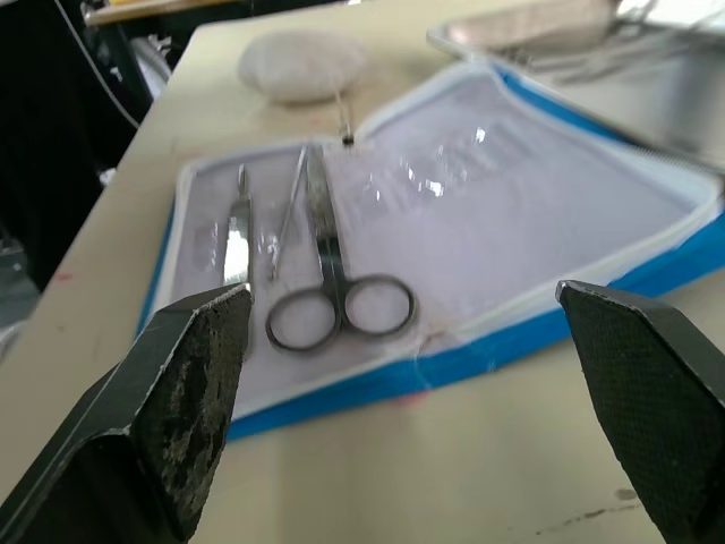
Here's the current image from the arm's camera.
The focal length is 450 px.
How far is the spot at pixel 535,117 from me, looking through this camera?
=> Maybe 7.9in.
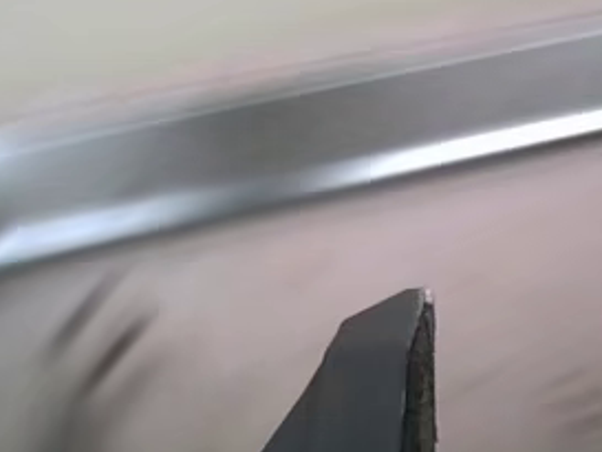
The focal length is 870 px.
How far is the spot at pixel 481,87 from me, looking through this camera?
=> Maybe 8.0in.
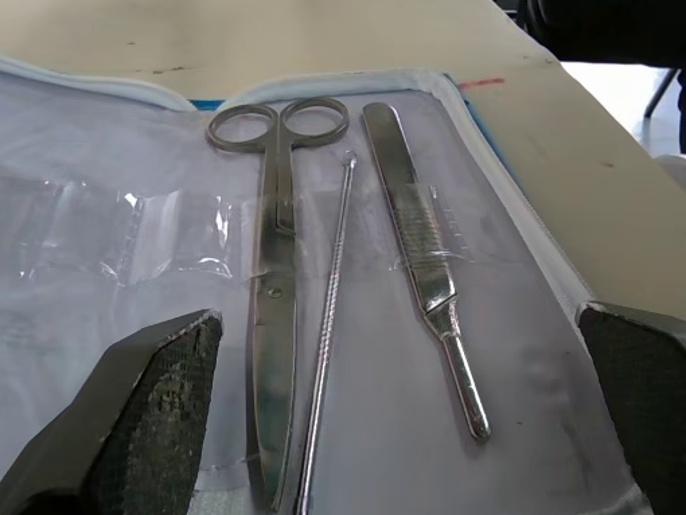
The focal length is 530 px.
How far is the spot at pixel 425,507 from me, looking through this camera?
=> Maybe 3.2in.
